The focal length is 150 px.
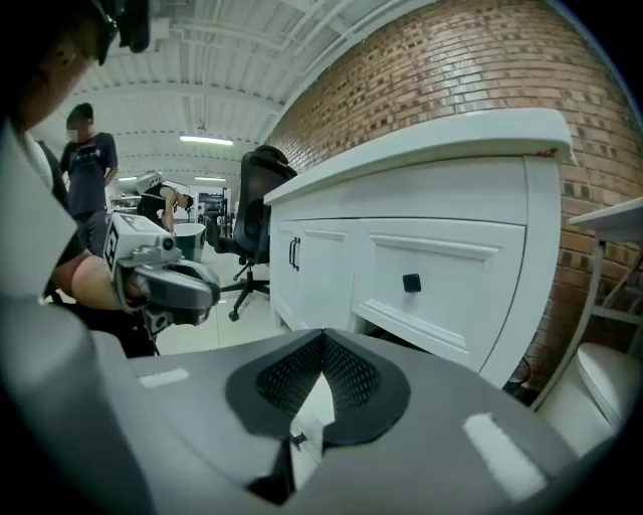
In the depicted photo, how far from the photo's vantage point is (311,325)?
1.732ft

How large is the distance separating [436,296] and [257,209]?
1.04 metres

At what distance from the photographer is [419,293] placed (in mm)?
225

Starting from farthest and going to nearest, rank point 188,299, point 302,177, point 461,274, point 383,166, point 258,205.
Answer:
1. point 258,205
2. point 302,177
3. point 383,166
4. point 461,274
5. point 188,299

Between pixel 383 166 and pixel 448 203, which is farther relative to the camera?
pixel 383 166

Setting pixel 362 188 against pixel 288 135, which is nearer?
pixel 362 188

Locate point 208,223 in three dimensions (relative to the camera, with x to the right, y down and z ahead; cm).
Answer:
(-85.0, -23.7, 96.7)

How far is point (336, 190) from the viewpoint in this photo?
380 mm

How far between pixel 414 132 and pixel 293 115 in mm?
2250

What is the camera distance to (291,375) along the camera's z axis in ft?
0.22

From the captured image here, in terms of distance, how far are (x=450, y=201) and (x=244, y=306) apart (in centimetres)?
134.8

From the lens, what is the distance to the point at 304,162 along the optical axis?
4.513 ft

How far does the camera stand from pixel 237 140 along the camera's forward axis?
301.2 centimetres

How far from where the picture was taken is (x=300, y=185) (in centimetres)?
45.2

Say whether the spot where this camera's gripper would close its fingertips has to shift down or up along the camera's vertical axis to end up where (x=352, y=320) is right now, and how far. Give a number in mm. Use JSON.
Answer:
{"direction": "down", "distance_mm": 115}

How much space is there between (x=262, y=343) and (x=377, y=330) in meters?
0.48

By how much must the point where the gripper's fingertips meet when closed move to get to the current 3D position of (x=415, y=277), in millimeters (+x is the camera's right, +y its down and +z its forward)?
(154, -19, 109)

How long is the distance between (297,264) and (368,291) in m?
0.33

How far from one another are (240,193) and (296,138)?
3.854 feet

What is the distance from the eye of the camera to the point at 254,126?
2532 millimetres

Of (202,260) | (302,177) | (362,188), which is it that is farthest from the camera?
(202,260)

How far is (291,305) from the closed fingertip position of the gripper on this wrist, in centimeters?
59.8

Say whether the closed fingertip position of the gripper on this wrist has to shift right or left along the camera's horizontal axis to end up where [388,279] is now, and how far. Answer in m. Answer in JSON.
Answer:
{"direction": "right", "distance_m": 0.134}

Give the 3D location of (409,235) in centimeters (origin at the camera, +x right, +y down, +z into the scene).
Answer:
(14.6, -3.3, 23.2)

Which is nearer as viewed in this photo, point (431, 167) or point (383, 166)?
point (431, 167)

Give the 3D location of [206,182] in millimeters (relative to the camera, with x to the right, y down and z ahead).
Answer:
(-3675, -2320, 3856)

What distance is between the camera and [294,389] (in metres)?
0.07
